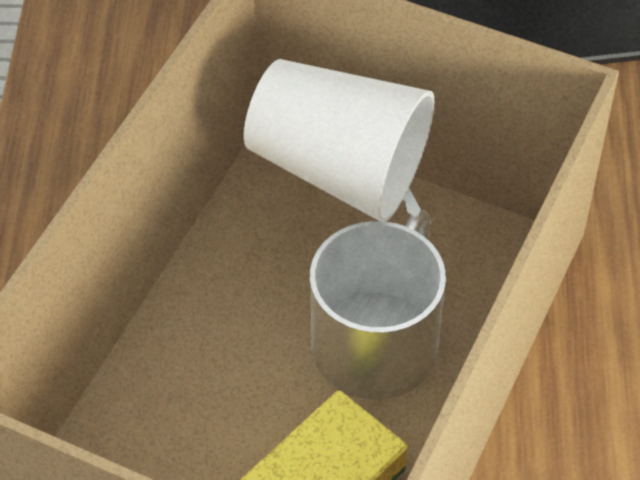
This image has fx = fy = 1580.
the spot at pixel (89,324) z-depth - 101 cm.
the cup at (341,132) camera distance - 98 cm.
the mug at (377,295) distance from viewpoint - 108 cm.
lens-to-spot at pixel (552,262) distance - 101 cm.
3D distance between the mug at (377,295) and the spot at pixel (176,441) - 17 cm.
distance the cup at (341,132) to the spot at pixel (552,262) - 16 cm.
